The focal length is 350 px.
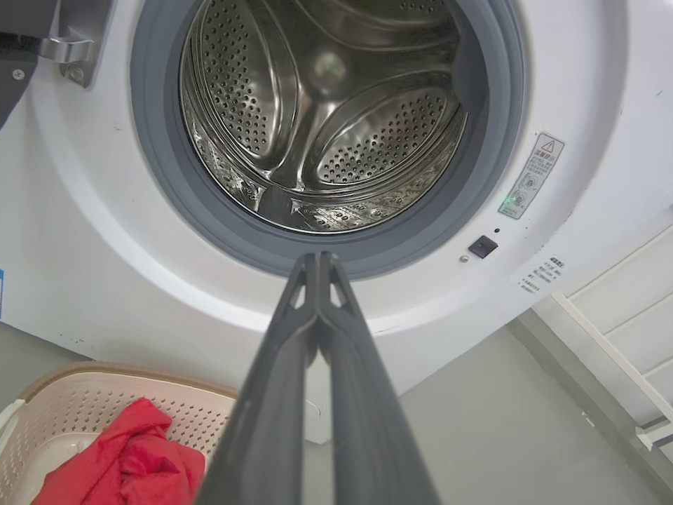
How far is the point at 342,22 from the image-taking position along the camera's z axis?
571mm

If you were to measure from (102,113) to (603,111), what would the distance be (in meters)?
0.437

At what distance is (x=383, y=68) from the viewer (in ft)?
2.032

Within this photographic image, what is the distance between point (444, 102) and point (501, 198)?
39.1 centimetres

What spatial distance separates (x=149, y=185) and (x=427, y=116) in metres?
0.534

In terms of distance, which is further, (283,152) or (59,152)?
(283,152)

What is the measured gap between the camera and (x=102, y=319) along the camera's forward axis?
0.439 metres

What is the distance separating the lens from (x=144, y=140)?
0.316 meters

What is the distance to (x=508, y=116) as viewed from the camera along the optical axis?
0.297 meters

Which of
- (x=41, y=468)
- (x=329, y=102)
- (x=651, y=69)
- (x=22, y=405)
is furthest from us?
(x=329, y=102)

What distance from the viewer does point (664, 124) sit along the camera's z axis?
282 mm

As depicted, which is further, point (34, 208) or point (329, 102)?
point (329, 102)

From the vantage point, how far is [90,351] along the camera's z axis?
48.1 cm

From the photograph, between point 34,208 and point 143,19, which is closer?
point 143,19

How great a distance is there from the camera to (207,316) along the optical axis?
0.424 metres

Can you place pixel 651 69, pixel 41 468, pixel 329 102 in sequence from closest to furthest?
1. pixel 651 69
2. pixel 41 468
3. pixel 329 102

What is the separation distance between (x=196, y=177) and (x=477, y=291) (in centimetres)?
34.2

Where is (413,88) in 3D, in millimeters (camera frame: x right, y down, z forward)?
(143, -307, 643)

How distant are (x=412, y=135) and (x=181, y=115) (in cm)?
47.6

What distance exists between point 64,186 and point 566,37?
46.1cm

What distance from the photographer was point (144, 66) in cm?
27.9

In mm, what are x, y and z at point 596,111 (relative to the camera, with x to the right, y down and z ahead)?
(218, -119, 288)

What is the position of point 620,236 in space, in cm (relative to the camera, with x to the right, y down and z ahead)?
(28.3, -1.6, 34.7)
